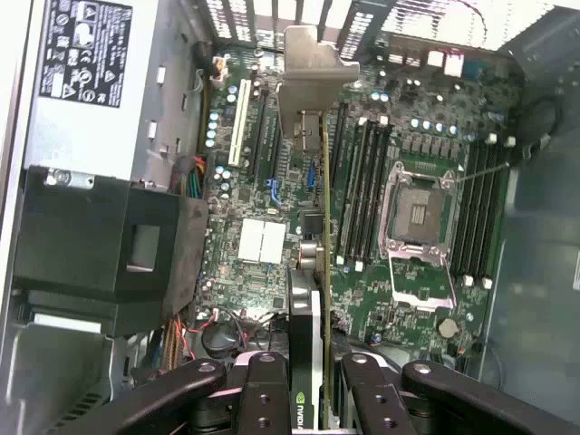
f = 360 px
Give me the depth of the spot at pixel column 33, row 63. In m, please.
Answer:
0.23m
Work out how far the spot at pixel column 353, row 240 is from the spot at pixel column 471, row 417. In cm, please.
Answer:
29cm
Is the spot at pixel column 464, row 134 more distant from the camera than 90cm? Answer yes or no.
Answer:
No
